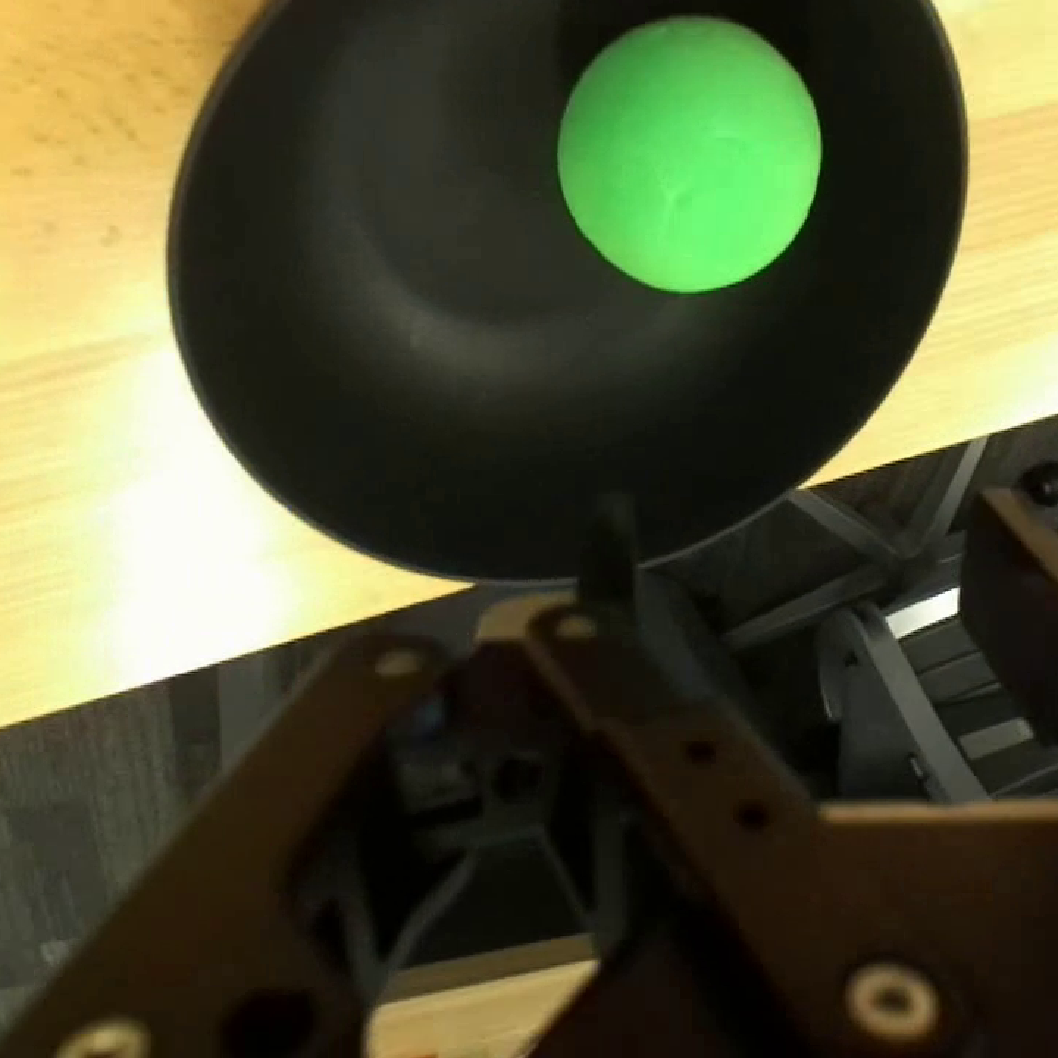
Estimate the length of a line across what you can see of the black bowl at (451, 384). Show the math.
Real span ≈ 17.1 cm
Edge pixels: (172, 290), (941, 290)
Apparent span = 941 − 172 = 769 px
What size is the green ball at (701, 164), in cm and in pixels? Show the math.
Real span ≈ 5.7 cm
Edge pixels: (595, 58), (785, 248)
Apparent span = √((785 − 595)² + (248 − 58)²) = 269 px
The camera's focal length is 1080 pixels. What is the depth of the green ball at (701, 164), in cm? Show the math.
Distance from the camera = focal length × real span / apparent span = 1080 × 5.7 / 269 = 22.9 cm
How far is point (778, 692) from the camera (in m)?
1.635
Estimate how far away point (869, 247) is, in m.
0.269
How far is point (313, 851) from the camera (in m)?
0.090
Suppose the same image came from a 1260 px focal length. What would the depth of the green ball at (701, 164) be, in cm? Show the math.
Distance from the camera = focal length × real span / apparent span = 1260 × 5.7 / 269 = 26.7 cm
